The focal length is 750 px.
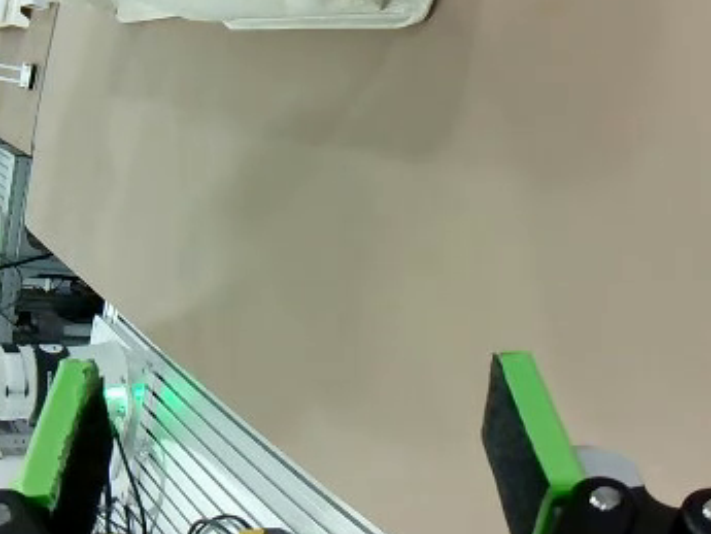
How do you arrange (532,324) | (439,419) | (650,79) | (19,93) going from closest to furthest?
(650,79) < (532,324) < (439,419) < (19,93)

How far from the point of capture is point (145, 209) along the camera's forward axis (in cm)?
75.7

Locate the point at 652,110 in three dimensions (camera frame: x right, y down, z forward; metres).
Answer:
(0.140, -0.071, 0.328)

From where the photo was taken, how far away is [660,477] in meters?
0.313

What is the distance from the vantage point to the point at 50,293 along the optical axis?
94.98 inches

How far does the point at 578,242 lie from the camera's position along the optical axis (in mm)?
359

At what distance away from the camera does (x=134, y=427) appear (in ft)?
3.558

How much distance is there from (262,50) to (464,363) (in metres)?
0.329

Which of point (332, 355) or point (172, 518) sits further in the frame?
point (172, 518)

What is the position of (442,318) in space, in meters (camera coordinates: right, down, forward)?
(0.049, 0.030, 0.426)

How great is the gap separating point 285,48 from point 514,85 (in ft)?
0.782

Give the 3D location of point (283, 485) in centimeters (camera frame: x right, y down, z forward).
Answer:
(-7.6, 24.0, 79.4)

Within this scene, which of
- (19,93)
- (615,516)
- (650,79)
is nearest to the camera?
(615,516)

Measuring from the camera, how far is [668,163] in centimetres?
32.1

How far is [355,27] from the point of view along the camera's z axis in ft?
1.642

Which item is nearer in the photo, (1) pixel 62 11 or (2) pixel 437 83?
(2) pixel 437 83

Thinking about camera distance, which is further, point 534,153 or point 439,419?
point 439,419

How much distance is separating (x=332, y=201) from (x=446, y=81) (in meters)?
0.124

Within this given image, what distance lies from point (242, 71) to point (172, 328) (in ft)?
0.818

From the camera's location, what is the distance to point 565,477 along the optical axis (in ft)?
0.357

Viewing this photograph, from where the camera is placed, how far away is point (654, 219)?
12.84 inches

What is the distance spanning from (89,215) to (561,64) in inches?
27.17

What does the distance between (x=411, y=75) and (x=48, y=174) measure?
0.785 meters
